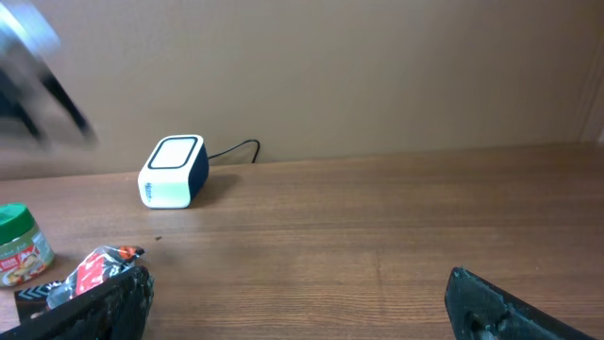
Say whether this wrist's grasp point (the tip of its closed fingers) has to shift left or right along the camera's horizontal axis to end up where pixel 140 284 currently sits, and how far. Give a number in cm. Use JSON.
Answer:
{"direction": "left", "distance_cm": 4.6}

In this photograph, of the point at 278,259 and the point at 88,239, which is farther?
the point at 88,239

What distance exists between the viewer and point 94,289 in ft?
0.244

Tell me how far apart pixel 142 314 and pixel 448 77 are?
0.610 metres

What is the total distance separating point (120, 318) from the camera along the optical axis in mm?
80

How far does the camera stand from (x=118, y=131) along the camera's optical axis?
0.641 meters

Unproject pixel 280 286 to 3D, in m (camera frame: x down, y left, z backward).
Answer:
(0.130, 0.020, -0.338)

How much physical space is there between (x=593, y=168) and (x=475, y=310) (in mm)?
624

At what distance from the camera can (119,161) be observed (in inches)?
26.49

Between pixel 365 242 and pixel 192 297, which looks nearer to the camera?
pixel 192 297

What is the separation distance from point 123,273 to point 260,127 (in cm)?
55.1

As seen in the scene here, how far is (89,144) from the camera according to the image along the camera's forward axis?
25.89 inches

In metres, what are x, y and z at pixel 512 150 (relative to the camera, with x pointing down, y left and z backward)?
(-0.036, -0.419, -0.595)

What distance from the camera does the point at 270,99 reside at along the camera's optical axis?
59.6 centimetres

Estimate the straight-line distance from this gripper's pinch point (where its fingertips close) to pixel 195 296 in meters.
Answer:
0.286

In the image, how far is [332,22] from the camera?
1.741 feet

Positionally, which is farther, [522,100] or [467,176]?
[522,100]

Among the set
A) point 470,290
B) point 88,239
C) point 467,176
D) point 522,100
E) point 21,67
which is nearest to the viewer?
point 470,290

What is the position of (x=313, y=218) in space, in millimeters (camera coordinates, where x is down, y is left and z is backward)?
(72, -21, -449)

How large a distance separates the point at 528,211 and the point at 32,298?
0.618 metres

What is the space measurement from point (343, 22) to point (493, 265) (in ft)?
1.420

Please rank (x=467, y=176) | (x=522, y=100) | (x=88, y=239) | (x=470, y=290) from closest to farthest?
1. (x=470, y=290)
2. (x=88, y=239)
3. (x=467, y=176)
4. (x=522, y=100)

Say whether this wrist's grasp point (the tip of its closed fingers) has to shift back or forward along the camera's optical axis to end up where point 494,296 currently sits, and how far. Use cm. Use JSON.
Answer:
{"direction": "back", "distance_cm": 2.1}

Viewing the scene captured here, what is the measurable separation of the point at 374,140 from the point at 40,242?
559mm

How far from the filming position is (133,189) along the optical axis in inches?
23.17

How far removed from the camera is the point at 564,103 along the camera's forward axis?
0.572 metres

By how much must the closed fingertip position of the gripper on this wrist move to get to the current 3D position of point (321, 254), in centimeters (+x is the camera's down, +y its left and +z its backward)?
(7.1, -2.8, -28.5)
